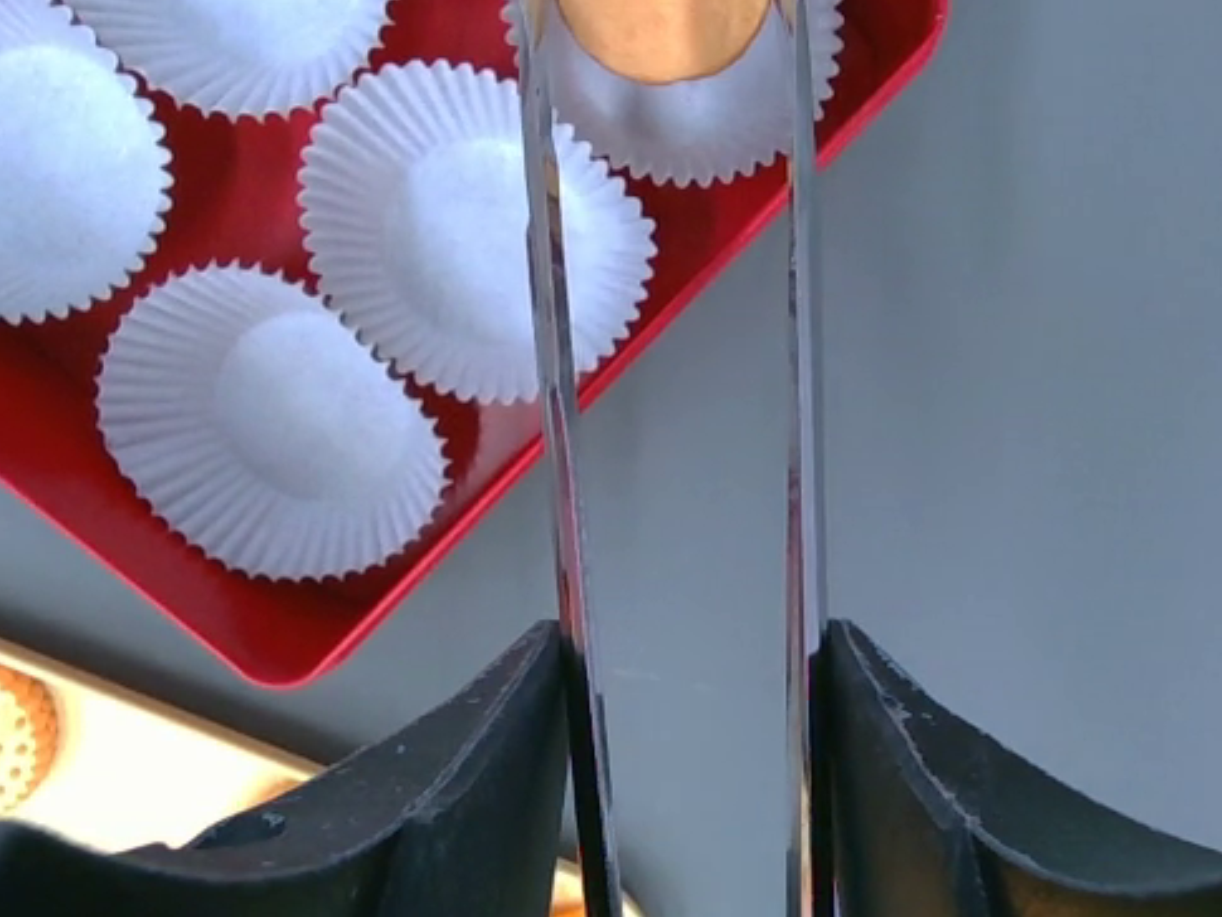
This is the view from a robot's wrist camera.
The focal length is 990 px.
[request] Does the paper cup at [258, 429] measure narrower than 10 cm? Answer yes or no.
[reply] Yes.
[request] which direction does the paper cup have to move sideways to be centered in the pic?
[reply] right
